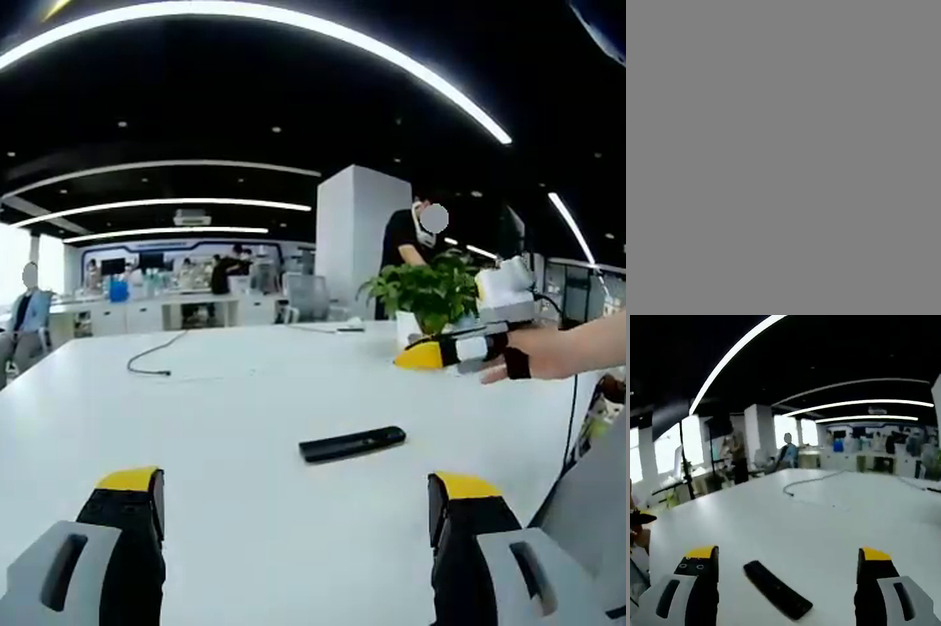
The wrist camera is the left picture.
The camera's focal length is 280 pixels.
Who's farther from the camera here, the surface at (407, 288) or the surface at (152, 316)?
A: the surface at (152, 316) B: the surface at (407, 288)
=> A
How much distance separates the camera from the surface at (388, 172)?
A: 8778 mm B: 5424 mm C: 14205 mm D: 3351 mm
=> D
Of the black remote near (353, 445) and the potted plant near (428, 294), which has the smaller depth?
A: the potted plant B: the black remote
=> B
